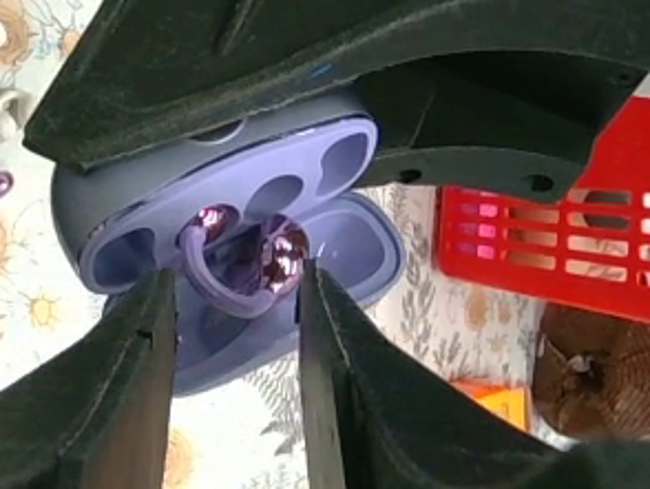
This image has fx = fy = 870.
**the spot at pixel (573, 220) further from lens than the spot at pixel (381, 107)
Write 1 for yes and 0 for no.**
1

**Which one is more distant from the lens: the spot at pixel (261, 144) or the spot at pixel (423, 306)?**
spot at pixel (423, 306)

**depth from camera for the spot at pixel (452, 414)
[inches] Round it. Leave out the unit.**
3

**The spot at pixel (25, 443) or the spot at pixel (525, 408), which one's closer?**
spot at pixel (25, 443)

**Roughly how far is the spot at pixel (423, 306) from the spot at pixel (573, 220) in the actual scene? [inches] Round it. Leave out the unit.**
5

